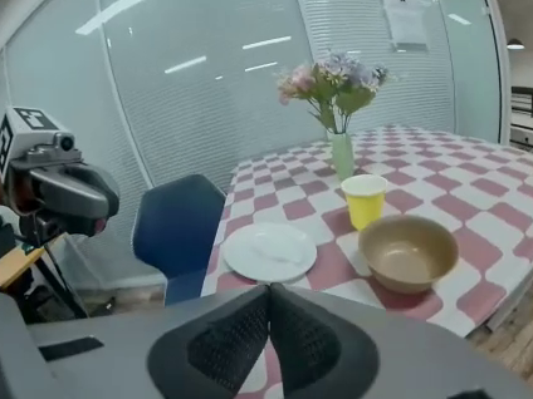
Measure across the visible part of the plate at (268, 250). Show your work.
Physical size ~ 16.6 cm
Opposite edges: (221, 252), (316, 252)
Apparent size = 316 - 221 = 95 px
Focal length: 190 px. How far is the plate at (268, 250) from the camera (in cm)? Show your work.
Depth = focal length * physical size / apparent size = 190 * 16.6 / 95 = 33.2 cm
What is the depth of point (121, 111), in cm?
89.8
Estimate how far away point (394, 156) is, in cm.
59.2
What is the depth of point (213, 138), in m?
1.028
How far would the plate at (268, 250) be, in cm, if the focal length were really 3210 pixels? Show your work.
Depth = focal length * physical size / apparent size = 3210 * 16.6 / 95 = 560.9 cm
